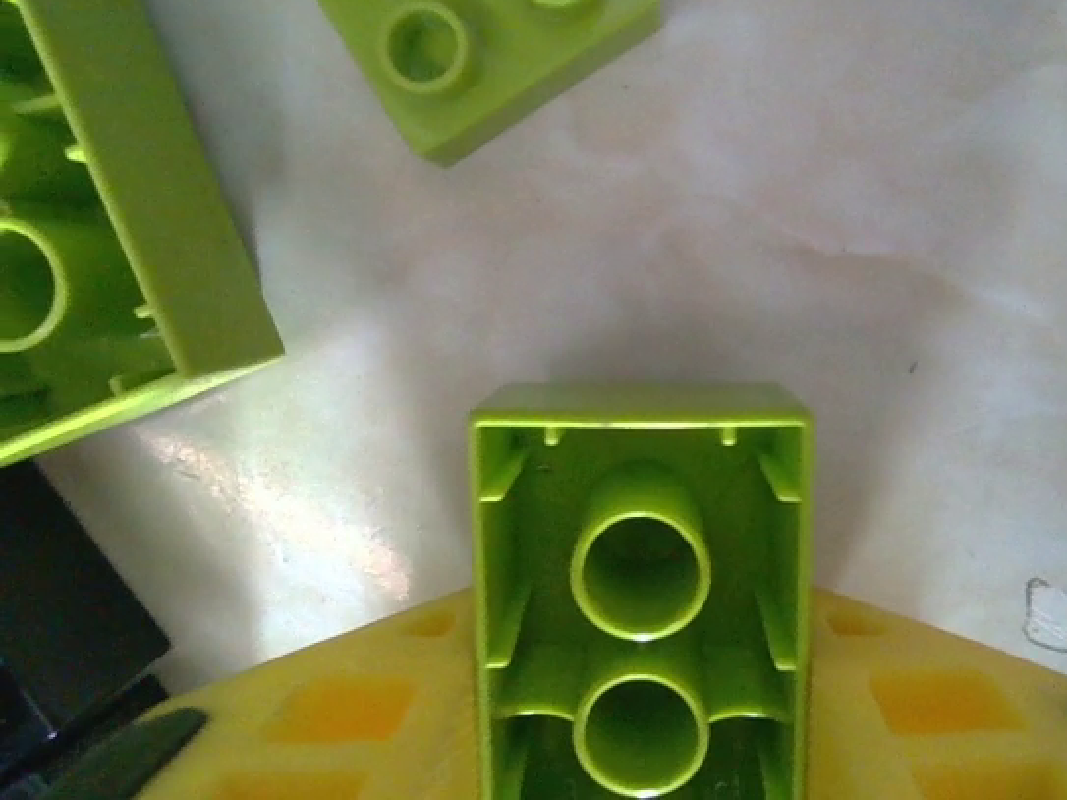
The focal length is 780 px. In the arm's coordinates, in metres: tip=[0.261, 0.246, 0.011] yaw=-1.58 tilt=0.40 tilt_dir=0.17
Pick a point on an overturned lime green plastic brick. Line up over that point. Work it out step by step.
Overturned lime green plastic brick: pixel (639, 586)
Spot straight below the gripper: (634, 628)
Error right in the picture ≈ 0.002 m
Error up in the picture ≈ 0.011 m
Picture right, in the arm's axes = (cos(yaw), sin(yaw)) = (cos(-1.58), sin(-1.58)) = (-0.009, -1.000)
Picture up, in the arm's axes = (-sin(yaw), cos(yaw)) = (1.000, -0.009)
Move = error right * picture right + error up * picture up = 0.002 * (-0.009, -1.000) + 0.011 * (1.000, -0.009) = (0.011, -0.002) m
Goal = tip + move = (0.261, 0.246) + (0.011, -0.002) = (0.272, 0.244) m
Distance to move = sqrt(0.011^2 + (-0.002)^2) = 0.011 m
Already lined up (within 0.02 m)? 0.011 < 0.02, so yes
